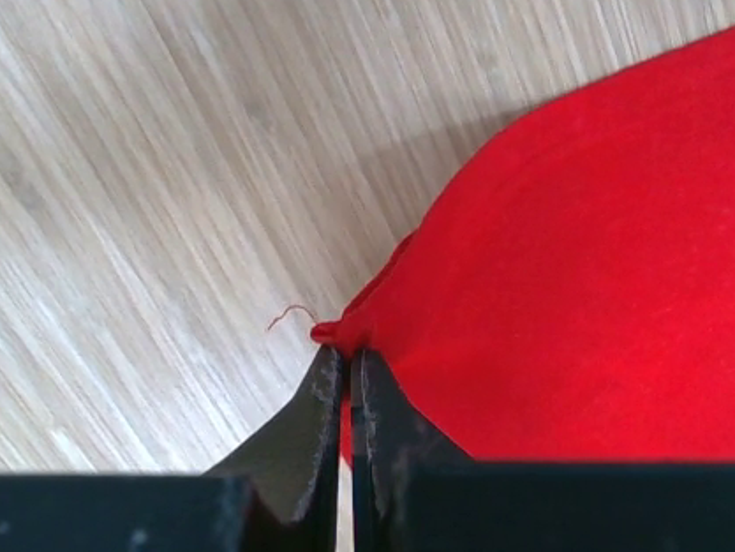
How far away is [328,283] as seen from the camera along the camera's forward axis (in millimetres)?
220

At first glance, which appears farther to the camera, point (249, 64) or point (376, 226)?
point (376, 226)

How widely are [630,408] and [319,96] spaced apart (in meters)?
0.16

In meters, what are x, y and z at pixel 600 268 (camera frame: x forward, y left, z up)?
(0.232, -0.078, 0.002)

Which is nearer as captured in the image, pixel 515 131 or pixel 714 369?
pixel 515 131

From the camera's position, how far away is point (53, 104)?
0.19m

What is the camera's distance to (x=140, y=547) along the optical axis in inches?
1.25

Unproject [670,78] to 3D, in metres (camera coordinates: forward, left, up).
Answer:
(0.220, -0.097, 0.063)

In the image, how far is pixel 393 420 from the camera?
0.10 metres

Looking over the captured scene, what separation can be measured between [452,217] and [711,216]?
9.3 centimetres

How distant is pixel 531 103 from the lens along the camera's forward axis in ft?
0.70

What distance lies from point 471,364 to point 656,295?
0.07 m

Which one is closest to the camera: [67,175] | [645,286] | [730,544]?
[730,544]

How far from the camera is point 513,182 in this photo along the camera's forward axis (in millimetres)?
220

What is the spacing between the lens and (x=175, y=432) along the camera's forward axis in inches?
8.84

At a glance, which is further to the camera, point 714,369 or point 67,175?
point 714,369

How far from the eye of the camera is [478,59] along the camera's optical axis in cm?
20.8

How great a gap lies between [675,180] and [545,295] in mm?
57

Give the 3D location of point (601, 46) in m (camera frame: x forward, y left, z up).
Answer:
(0.214, -0.072, 0.071)

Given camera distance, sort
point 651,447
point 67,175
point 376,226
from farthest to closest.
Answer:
point 651,447 → point 376,226 → point 67,175

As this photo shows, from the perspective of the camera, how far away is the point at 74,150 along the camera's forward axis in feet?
0.64

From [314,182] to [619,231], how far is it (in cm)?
10.3

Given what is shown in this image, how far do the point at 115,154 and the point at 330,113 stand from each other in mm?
63
